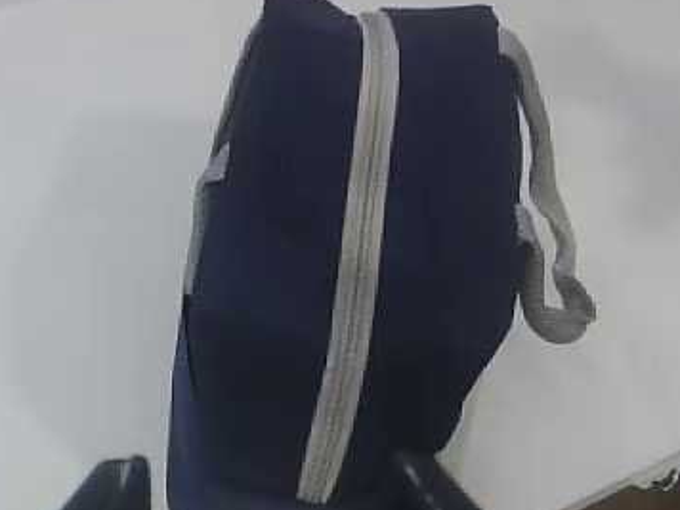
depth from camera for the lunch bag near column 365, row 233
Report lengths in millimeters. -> About 361 mm
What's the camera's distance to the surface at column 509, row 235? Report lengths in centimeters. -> About 36.8 cm
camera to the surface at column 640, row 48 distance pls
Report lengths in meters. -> About 0.772 m
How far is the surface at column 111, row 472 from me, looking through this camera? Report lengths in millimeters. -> About 107 mm
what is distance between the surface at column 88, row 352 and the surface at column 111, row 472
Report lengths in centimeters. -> About 47.5 cm
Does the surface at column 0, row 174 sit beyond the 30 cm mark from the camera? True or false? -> True
